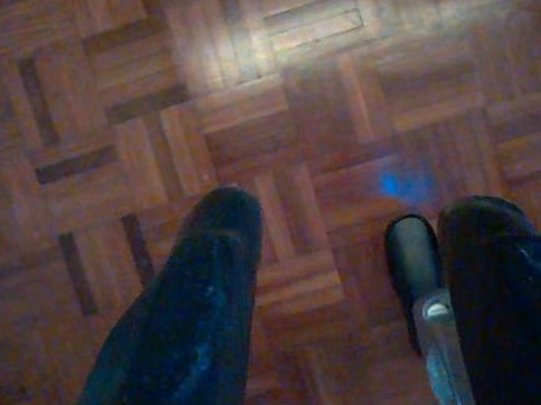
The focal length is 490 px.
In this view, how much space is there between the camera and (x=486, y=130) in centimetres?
63.0

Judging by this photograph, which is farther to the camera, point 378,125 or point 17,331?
point 17,331

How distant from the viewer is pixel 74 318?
0.748 m

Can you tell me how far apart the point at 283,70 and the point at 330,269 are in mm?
288

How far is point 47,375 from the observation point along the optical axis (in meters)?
0.765

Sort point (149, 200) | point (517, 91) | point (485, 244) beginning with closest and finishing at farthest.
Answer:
point (485, 244) < point (517, 91) < point (149, 200)

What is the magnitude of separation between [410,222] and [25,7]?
2.046ft

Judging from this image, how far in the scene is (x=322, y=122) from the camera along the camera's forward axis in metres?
0.662

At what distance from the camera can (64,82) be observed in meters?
0.709

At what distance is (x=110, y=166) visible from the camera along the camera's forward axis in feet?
2.341

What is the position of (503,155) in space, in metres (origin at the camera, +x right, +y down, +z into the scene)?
(0.320, -0.065, 0.632)

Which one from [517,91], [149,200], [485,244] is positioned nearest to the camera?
[485,244]

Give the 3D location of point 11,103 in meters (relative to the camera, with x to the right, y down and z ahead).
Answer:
(-0.377, -0.146, 0.725)

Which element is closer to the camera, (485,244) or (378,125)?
(485,244)

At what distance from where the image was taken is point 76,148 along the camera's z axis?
0.718 meters

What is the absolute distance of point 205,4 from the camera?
2.186 feet

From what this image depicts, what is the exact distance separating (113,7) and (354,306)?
544mm

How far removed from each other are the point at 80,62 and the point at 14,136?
14.8 cm

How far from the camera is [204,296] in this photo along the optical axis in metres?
0.064

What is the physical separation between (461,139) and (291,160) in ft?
0.780

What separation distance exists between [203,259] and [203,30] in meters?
0.656

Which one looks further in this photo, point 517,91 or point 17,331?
point 17,331

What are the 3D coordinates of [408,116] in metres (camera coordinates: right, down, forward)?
(0.188, -0.119, 0.643)
